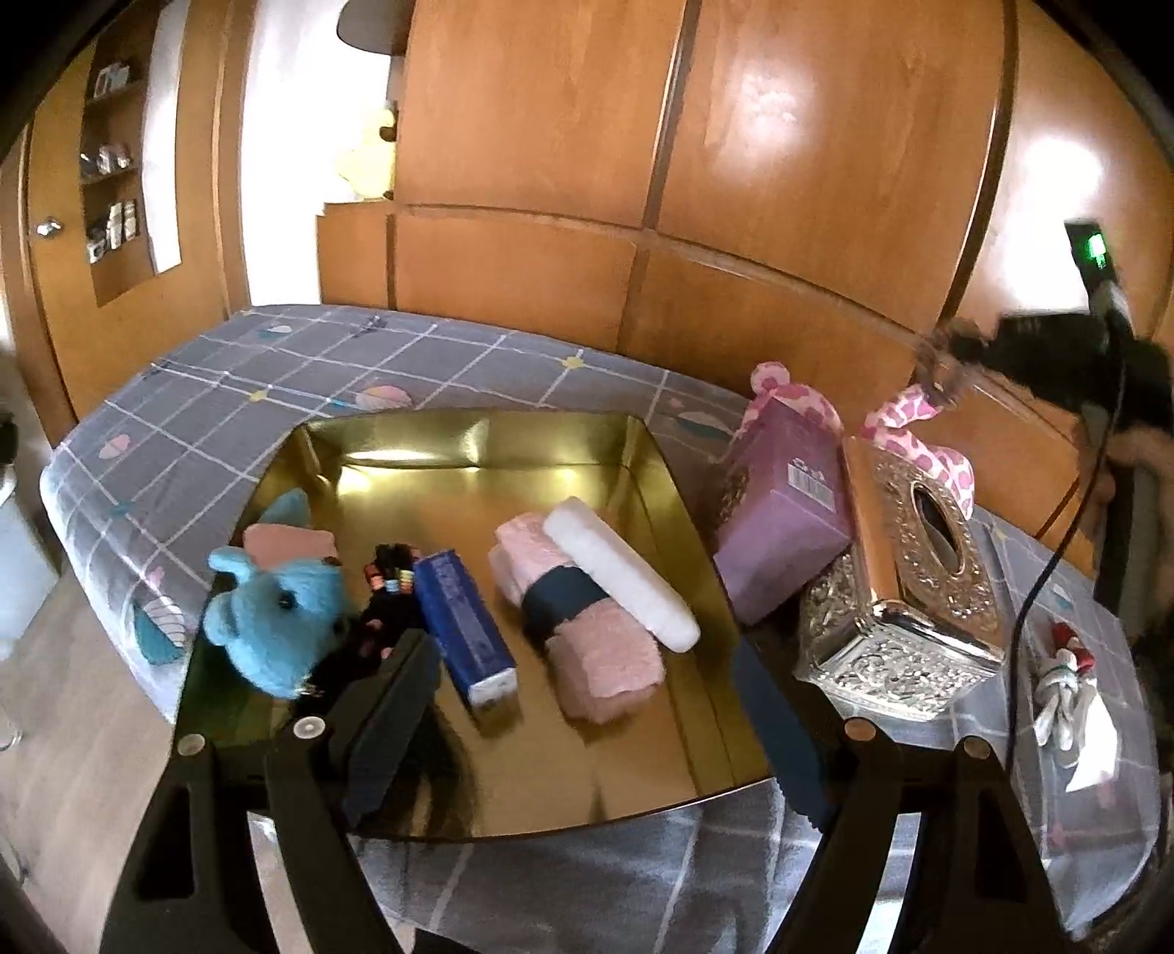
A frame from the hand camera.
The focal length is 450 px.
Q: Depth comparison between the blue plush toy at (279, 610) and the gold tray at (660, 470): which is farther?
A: gold tray
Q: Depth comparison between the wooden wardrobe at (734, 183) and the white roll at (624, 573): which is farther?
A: wooden wardrobe
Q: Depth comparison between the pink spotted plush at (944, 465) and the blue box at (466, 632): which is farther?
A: pink spotted plush
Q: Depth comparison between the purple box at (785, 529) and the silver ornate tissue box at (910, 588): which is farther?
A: purple box
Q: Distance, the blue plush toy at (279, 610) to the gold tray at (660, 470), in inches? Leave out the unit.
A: 9.6
